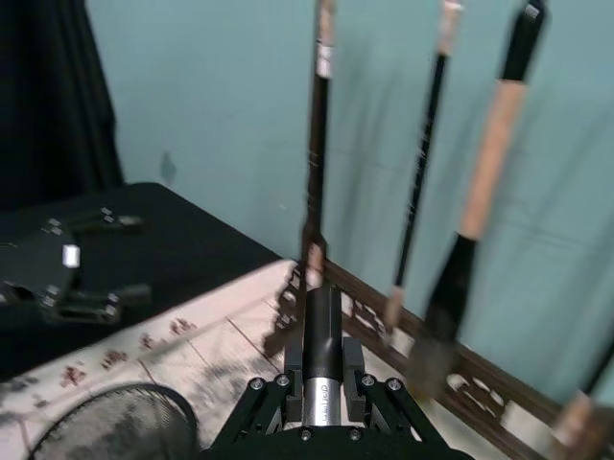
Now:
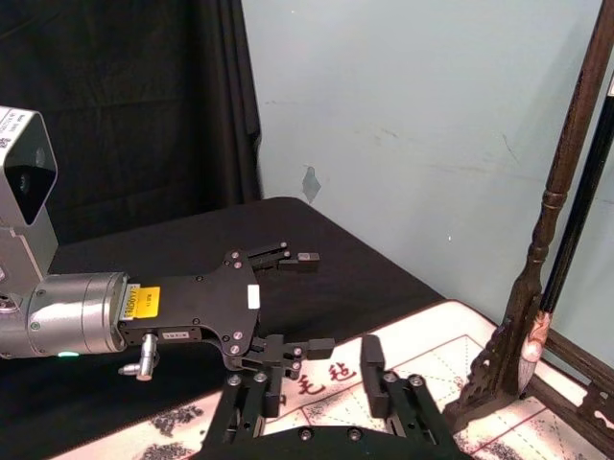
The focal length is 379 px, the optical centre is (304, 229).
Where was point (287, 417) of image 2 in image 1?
[124, 370]
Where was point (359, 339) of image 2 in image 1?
[200, 298]
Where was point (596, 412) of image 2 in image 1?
[356, 315]
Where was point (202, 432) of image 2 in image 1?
[35, 397]
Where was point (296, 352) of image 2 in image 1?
[112, 298]
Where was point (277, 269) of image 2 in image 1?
[102, 234]
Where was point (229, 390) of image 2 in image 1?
on the gripper
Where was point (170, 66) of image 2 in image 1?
out of view
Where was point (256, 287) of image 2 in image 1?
[74, 247]
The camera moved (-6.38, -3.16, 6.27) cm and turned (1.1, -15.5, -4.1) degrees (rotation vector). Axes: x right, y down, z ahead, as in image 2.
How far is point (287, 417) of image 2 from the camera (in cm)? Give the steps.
Match in image 1: (124, 370)
Lens distortion: small
Without the rotation = (124, 370) rotated by (-1.1, 15.5, 4.1) degrees = (228, 357)
Disparity in y = 357 − 417 = -60 px
Pixels from centre = 357 − 229 = 128 px
Depth = (focal length × move down − pixels from centre × move ahead) / disparity = (379 × (-3.16) − 128 × 6.27) / (-60) = (-1197.64 − 802.56) / (-60) = -2000.2 / (-60) = 33.3 cm
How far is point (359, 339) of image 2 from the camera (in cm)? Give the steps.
Match in image 1: (200, 298)
Lens distortion: small
Without the rotation = (200, 298) rotated by (-1.1, 15.5, 4.1) degrees = (300, 299)
Disparity in x = 300 − 359 = -59 px
Pixels from centre = 300 − 304 = -4 px
Depth = (focal length × move right − pixels from centre × move ahead) / disparity = (379 × (-6.38) − (-4) × 6.27) / (-59) = (-2418.02 − (-25.08)) / (-59) = -2392.94 / (-59) = 40.6 cm
